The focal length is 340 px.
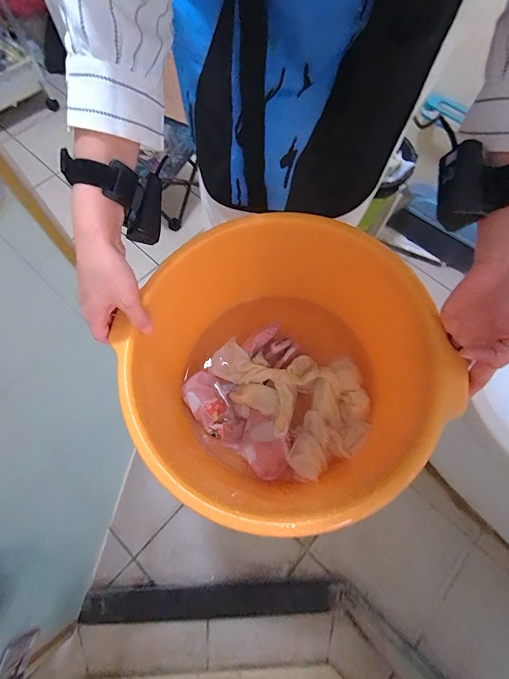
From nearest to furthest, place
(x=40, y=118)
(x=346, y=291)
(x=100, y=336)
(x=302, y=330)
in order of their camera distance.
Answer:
1. (x=100, y=336)
2. (x=346, y=291)
3. (x=302, y=330)
4. (x=40, y=118)

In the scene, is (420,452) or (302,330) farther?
(302,330)

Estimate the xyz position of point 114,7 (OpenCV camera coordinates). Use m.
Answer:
(-0.106, -0.251, 0.254)

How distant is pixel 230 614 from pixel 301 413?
0.59m

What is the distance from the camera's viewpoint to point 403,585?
32.17 inches

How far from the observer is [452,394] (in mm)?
340

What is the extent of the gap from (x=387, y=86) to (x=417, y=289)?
0.926ft

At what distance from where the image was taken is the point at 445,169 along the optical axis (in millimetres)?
297

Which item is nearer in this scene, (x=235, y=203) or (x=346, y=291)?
(x=346, y=291)

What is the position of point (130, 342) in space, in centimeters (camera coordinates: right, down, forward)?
(-14.1, 0.3, 38.1)

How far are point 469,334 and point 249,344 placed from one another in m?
0.31

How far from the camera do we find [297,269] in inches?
19.57

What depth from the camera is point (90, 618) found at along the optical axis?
0.74m

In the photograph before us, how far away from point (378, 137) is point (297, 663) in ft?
3.41

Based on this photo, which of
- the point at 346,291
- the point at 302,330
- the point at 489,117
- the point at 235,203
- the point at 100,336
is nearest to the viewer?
the point at 489,117

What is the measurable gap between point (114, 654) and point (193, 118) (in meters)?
1.08

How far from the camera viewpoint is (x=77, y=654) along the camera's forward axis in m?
0.75

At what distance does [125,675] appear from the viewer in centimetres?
72.9

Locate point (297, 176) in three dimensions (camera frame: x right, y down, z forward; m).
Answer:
(0.068, -0.257, 0.526)

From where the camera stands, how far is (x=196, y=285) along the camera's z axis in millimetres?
533

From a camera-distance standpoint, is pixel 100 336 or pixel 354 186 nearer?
pixel 100 336

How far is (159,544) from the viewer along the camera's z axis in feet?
2.72

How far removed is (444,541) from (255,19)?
113.6 centimetres
